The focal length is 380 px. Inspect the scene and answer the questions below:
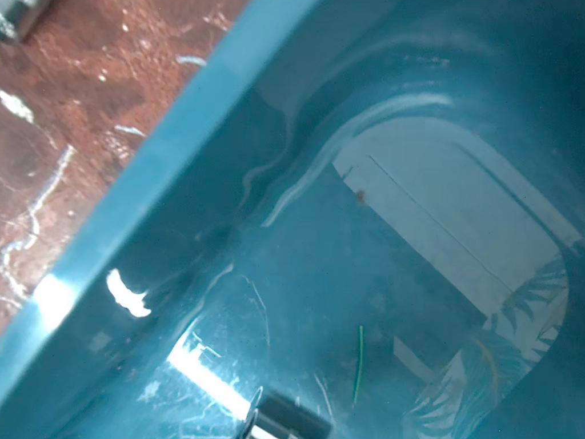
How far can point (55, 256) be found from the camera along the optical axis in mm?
121

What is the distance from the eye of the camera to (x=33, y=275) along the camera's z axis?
0.122 m

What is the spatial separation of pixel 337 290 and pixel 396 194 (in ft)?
0.103

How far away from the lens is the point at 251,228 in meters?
0.111

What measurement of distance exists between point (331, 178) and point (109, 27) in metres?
0.073

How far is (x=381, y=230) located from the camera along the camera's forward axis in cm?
11.2

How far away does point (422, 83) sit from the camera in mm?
105

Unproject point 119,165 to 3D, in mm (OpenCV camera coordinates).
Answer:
(-51, -14, 117)

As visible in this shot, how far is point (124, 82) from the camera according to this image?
11.5 centimetres

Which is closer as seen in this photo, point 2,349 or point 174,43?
point 2,349

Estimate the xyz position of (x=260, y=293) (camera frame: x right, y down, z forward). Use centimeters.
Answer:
(-1.0, 2.1, 11.5)

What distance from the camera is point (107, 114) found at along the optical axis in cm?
11.6

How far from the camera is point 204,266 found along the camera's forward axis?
0.361 feet

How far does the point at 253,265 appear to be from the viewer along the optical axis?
114 mm

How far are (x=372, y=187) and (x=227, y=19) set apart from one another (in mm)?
59

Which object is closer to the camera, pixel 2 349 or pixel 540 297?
pixel 2 349

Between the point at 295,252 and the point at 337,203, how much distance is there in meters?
0.018

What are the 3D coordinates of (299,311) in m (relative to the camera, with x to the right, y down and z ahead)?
(0.002, 0.026, 0.116)

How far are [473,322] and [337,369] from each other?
0.044 meters

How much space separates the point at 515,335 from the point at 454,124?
0.063 m
